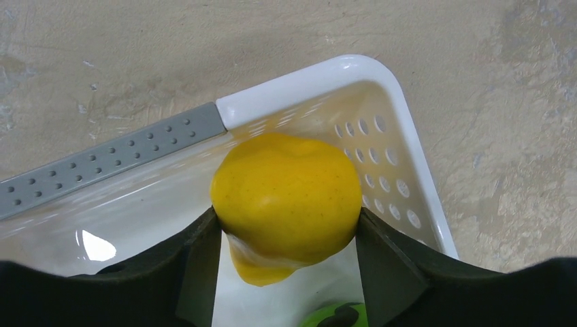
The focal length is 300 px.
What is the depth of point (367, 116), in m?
0.13
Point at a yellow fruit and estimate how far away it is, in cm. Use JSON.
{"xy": [286, 194], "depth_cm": 11.5}
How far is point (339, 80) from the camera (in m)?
0.10
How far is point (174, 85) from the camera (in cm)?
17.3
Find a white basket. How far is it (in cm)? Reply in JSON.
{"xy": [327, 68], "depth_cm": 10.2}
